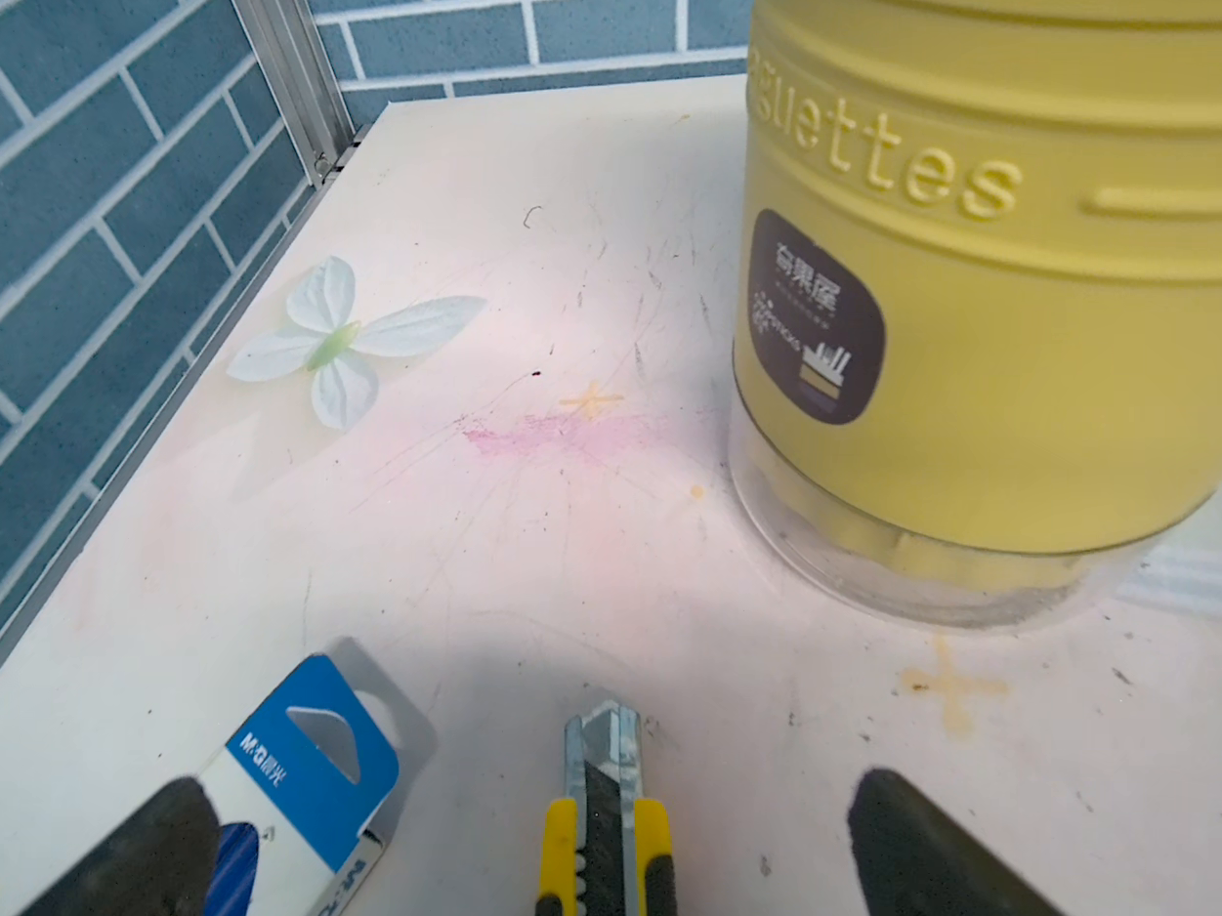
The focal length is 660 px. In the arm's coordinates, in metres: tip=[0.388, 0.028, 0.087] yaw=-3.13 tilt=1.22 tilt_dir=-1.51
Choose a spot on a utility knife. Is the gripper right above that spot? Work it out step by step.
Utility knife: pixel (604, 838)
Spot straight below the gripper: (576, 875)
Gap right in the picture ≈ 0.007 m
Gap up in the picture ≈ 0.007 m
Picture right, in the arm's axes = (cos(yaw), sin(yaw)) = (cos(-3.13), sin(-3.13)) = (-1.000, -0.012)
Picture up, in the arm's axes = (-sin(yaw), cos(yaw)) = (0.012, -1.000)
Move = gap right * picture right + gap up * picture up = 0.007 * (-1.000, -0.012) + 0.007 * (0.012, -1.000) = (-0.007, -0.007) m
Target = tip + move = (0.388, 0.028) + (-0.007, -0.007) = (0.381, 0.021) m
Distance to move = sqrt((-0.007)^2 + (-0.007)^2) = 0.010 m
Lined up (within 0.02 m)? 0.010 < 0.02, so yes
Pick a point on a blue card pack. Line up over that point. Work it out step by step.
Blue card pack: pixel (315, 764)
Spot straight below the gripper: (576, 875)
Gap right in the picture ≈ -0.063 m
Gap up in the picture ≈ 0.023 m
Picture right, in the arm's axes = (cos(yaw), sin(yaw)) = (cos(-3.13), sin(-3.13)) = (-1.000, -0.012)
Picture up, in the arm's axes = (-sin(yaw), cos(yaw)) = (0.012, -1.000)
Move = gap right * picture right + gap up * picture up = -0.063 * (-1.000, -0.012) + 0.023 * (0.012, -1.000) = (0.063, -0.022) m
Target = tip + move = (0.388, 0.028) + (0.063, -0.022) = (0.451, 0.006) m
Distance to move = sqrt(0.063^2 + (-0.022)^2) = 0.067 m
Lined up already (within 0.02 m)? 0.067 >= 0.02, so no
